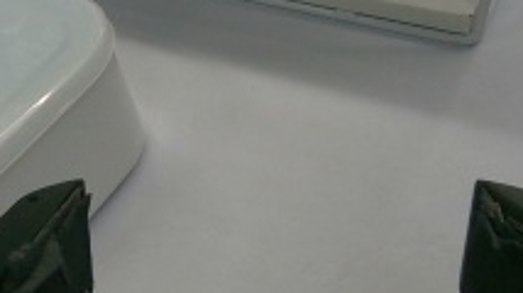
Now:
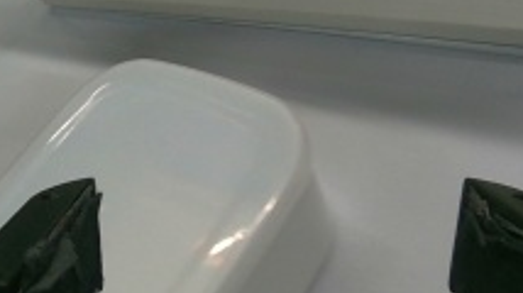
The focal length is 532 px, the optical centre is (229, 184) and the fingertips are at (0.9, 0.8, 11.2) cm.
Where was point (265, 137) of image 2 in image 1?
[72, 28]
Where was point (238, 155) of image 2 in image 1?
[43, 42]
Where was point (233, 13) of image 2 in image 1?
out of view
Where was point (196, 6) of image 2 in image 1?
out of view
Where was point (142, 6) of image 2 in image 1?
out of view
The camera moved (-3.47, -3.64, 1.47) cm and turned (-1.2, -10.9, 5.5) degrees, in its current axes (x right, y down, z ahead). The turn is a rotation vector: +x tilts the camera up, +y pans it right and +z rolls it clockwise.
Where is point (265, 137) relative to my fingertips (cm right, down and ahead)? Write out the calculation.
Match in image 1: (72, 28)
Lens distortion: small
Without the rotation = (72, 28) rotated by (1.2, 10.9, -5.5) degrees = (163, 33)
Parallax in y = 33 - 137 = -104 px
Pixels from centre = 33 - 184 = -151 px
Depth = (focal length · move down - pixels from centre · move ahead) / parallax = (532 · (-3.64) - (-151) · 1.47) / (-104) = (-1936.48 - (-221.97)) / (-104) = -1714.51 / (-104) = 16.5 cm
Right of the camera = (x - centre x) · depth / focal length = (265 - 229) · 16.5 / 532 = 1.1 cm
Down from the camera = (y - centre y) · depth / focal length = (137 - 184) · 16.5 / 532 = -1.5 cm
Offset = (right, down, depth) - fingertips = (1.1, -1.5, 16.5) - (0.9, 0.8, 11.2) = (0.2, -2.3, 5.3) cm
Between the fingers? no
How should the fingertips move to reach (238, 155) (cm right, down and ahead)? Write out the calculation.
Match in image 1: (43, 42)
Lens distortion: small
Without the rotation = (43, 42) rotated by (1.2, 10.9, -5.5) degrees = (137, 50)
Parallax in y = 50 - 155 = -105 px
Pixels from centre = 50 - 184 = -134 px
Depth = (focal length · move down - pixels from centre · move ahead) / parallax = (532 · (-3.64) - (-134) · 1.47) / (-105) = (-1936.48 - (-196.98)) / (-105) = -1739.5 / (-105) = 16.6 cm
Right of the camera = (x - centre x) · depth / focal length = (238 - 229) · 16.6 / 532 = 0.3 cm
Down from the camera = (y - centre y) · depth / focal length = (155 - 184) · 16.6 / 532 = -0.9 cm
Offset = (right, down, depth) - fingertips = (0.3, -0.9, 16.6) - (0.9, 0.8, 11.2) = (-0.6, -1.7, 5.4) cm
Between the fingers? no
